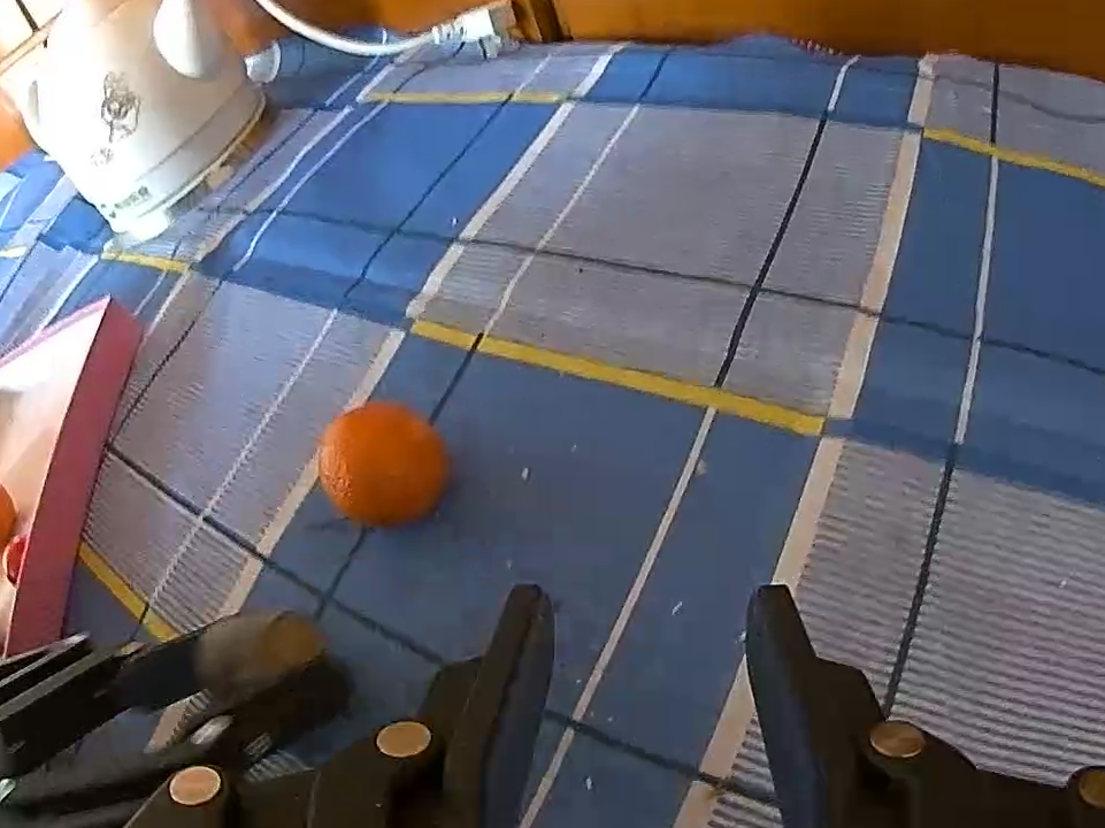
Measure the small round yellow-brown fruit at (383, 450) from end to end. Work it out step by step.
Real size ≈ 3.9 cm
Opposite edges: (383, 401), (383, 526)
Size in pixels = 526 - 401 = 125 px
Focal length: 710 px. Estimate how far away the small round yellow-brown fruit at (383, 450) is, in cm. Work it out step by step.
Depth = focal length · real size / size in pixels = 710 · 3.9 / 125 = 22.2 cm
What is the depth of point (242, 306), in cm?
30.3
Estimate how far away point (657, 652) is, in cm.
18.5
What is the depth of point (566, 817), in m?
0.164
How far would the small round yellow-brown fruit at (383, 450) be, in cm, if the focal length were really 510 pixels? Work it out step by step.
Depth = focal length · real size / size in pixels = 510 · 3.9 / 125 = 15.9 cm
